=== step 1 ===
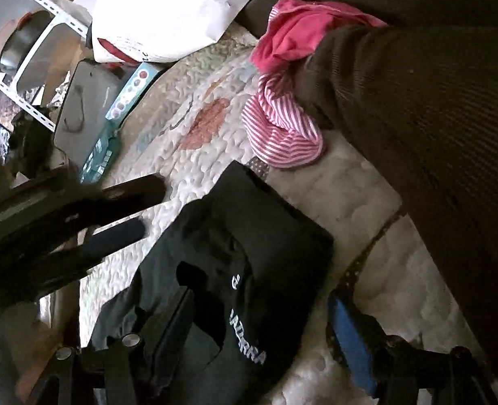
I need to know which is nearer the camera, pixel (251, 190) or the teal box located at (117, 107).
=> Pixel (251, 190)
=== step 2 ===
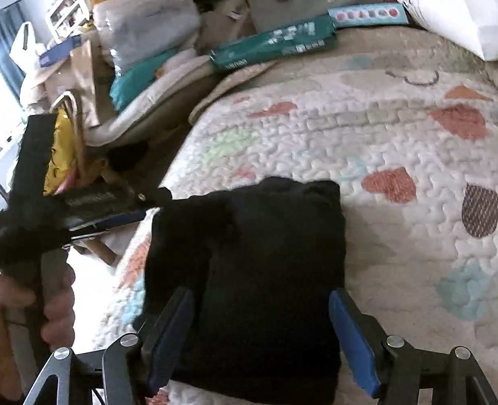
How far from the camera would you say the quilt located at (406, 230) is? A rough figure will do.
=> Approx. 204 millimeters
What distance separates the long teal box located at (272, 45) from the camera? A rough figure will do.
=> Approx. 513 millimeters
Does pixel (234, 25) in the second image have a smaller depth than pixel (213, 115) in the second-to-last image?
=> No
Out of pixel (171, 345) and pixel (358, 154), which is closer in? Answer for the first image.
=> Pixel (171, 345)
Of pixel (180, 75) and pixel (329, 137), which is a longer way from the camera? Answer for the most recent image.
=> Pixel (180, 75)
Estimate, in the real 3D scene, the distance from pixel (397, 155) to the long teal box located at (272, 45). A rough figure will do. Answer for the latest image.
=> Approx. 421 millimeters
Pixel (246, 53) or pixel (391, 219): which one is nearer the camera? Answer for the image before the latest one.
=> Pixel (391, 219)
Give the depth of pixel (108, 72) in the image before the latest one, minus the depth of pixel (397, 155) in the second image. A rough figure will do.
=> 345 millimeters
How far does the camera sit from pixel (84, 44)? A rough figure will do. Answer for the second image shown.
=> Approx. 621 millimeters
